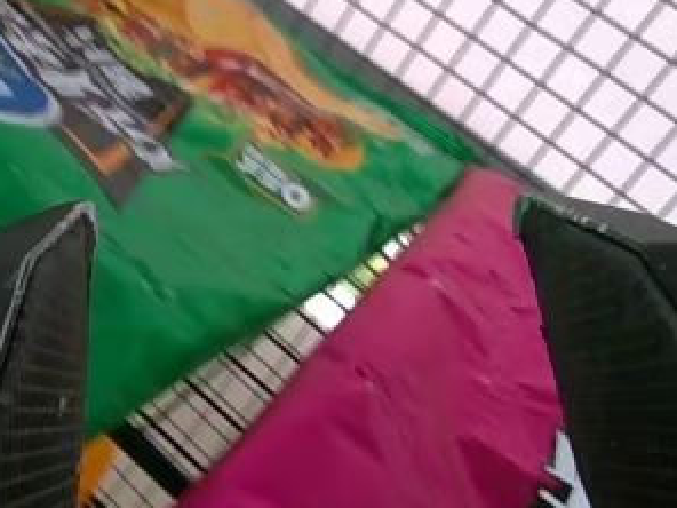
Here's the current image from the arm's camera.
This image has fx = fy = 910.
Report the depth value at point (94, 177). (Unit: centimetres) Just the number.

14.5

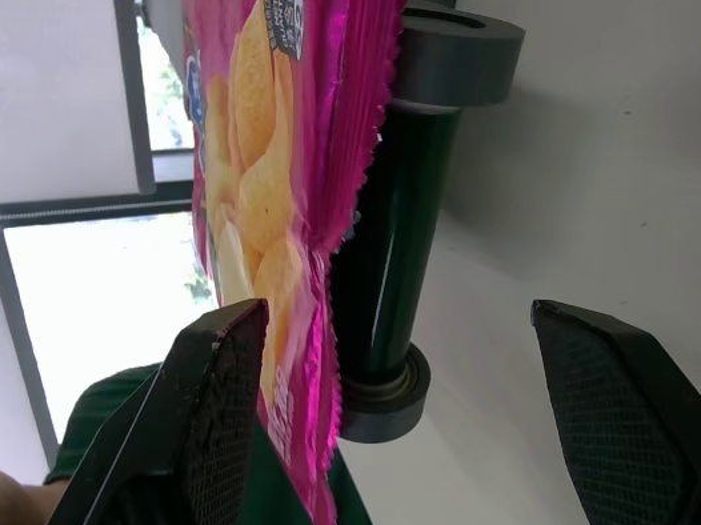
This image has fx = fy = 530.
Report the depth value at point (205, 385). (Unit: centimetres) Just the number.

6.7

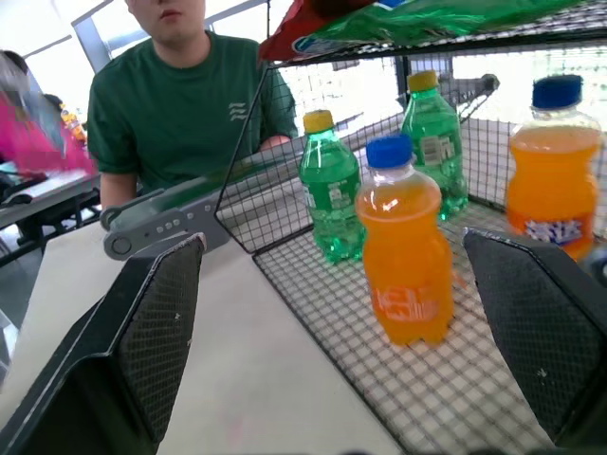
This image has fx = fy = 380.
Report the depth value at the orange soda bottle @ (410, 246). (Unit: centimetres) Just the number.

25.7

